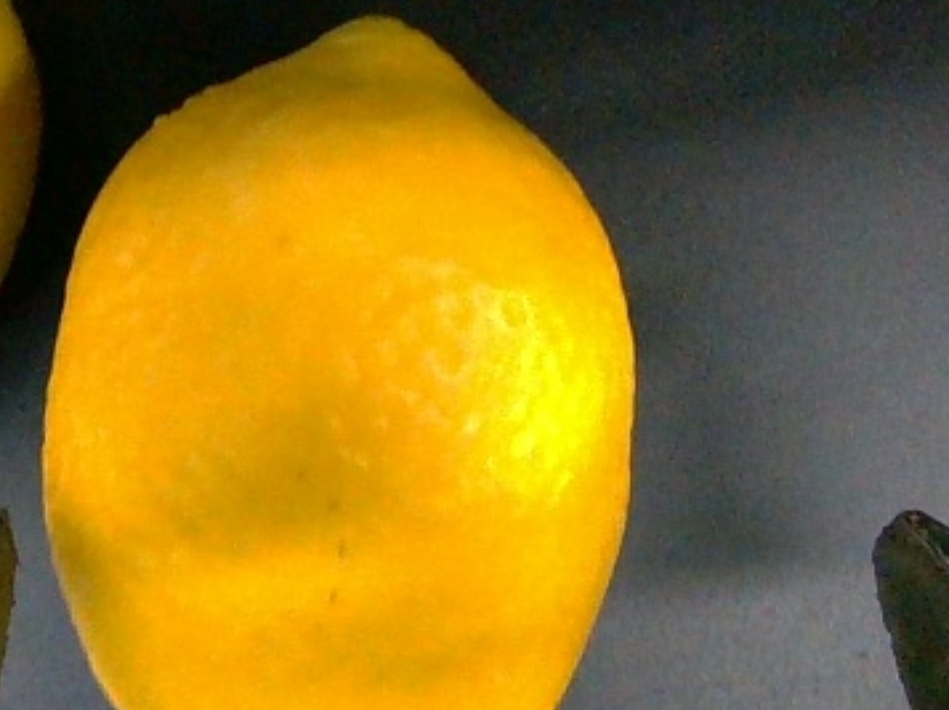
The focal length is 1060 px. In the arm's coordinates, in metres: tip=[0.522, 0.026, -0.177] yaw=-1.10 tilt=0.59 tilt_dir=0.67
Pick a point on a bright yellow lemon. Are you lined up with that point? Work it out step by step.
Bright yellow lemon: at (338, 434)
Going straight down, the gripper lands at: (434, 550)
Offset right in the picture ≈ -0.008 m
Offset up in the picture ≈ 0.012 m
Picture right, in the arm's axes = (cos(yaw), sin(yaw)) = (cos(-1.10), sin(-1.10)) = (0.454, -0.891)
Picture up, in the arm's axes = (-sin(yaw), cos(yaw)) = (0.891, 0.454)
Move = offset right * picture right + offset up * picture up = -0.008 * (0.454, -0.891) + 0.012 * (0.891, 0.454) = (0.007, 0.013) m
New position = tip + move = (0.522, 0.026) + (0.007, 0.013) = (0.529, 0.039) m
Distance to move = sqrt(0.007^2 + 0.013^2) = 0.015 m
Lined up (within 0.02 m)? 0.015 < 0.02, so yes
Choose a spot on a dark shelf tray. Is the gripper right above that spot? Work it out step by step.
Dark shelf tray: at (886, 195)
Going straight down, the gripper lands at: (434, 550)
Offset right in the picture ≈ 0.058 m
Offset up in the picture ≈ 0.042 m
Picture right, in the arm's axes = (cos(yaw), sin(yaw)) = (cos(-1.10), sin(-1.10)) = (0.454, -0.891)
Picture up, in the arm's axes = (-sin(yaw), cos(yaw)) = (0.891, 0.454)
Move = offset right * picture right + offset up * picture up = 0.058 * (0.454, -0.891) + 0.042 * (0.891, 0.454) = (0.064, -0.033) m
New position = tip + move = (0.522, 0.026) + (0.064, -0.033) = (0.586, -0.007) m
Distance to move = sqrt(0.064^2 + (-0.033)^2) = 0.072 m
Lined up (within 0.02 m)? 0.072 >= 0.02, so no
